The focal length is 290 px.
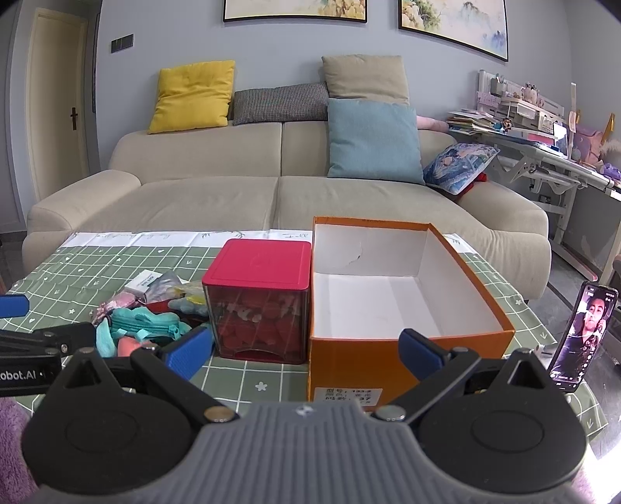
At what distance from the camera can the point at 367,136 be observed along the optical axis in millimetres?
1170

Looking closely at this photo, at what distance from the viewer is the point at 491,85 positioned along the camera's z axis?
1.232 m

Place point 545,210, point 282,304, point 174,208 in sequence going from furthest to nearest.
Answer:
point 545,210 > point 174,208 > point 282,304

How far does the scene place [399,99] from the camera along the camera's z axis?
50.17 inches

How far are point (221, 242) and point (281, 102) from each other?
95.3cm

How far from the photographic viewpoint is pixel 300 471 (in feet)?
0.130

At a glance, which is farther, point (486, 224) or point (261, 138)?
point (261, 138)

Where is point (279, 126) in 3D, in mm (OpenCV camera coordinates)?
(-128, -642, 1289)

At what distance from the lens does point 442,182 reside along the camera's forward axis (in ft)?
3.608

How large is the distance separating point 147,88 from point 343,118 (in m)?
1.132

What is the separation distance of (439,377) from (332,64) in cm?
154.6

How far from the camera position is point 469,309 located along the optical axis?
331 mm

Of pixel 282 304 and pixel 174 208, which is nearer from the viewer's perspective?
pixel 282 304

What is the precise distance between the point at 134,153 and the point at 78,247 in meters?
0.868

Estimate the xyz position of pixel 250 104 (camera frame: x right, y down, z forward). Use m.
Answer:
(-0.271, -0.765, 1.263)

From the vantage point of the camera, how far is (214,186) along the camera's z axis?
1.057m

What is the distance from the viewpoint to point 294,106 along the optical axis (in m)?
1.266

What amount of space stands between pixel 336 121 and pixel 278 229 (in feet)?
2.370

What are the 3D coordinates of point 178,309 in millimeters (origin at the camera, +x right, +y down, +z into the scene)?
(-171, 65, 362)

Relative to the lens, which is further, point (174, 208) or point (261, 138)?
point (261, 138)

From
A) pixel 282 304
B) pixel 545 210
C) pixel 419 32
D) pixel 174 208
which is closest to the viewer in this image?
pixel 282 304

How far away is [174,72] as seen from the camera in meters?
1.194

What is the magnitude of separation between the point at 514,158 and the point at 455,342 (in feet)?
5.011
